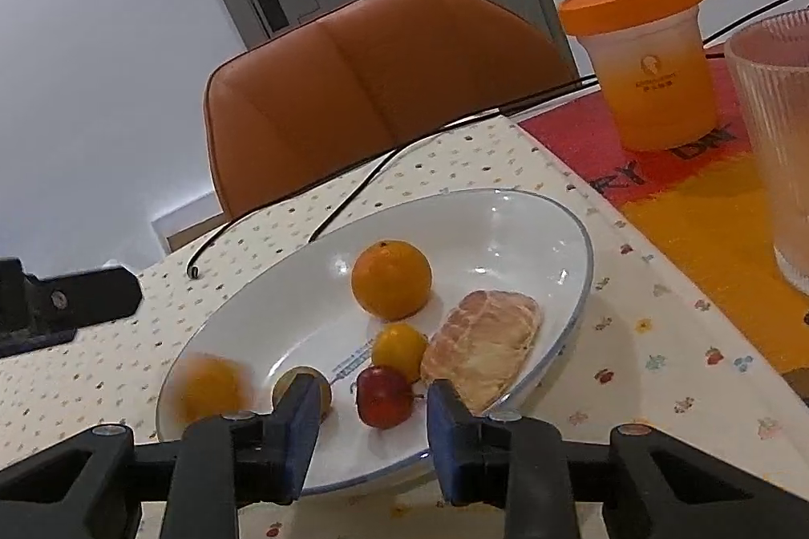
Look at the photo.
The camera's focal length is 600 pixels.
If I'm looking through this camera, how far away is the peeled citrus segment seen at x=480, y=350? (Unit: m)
0.232 metres.
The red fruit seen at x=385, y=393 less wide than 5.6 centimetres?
Yes.
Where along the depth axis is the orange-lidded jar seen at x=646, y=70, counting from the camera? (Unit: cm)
33.8 centimetres.
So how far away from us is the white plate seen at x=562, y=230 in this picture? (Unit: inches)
10.0 inches.
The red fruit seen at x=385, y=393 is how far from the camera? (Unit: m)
0.232 metres.
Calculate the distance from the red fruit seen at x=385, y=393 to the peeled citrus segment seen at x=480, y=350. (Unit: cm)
4.1 centimetres.
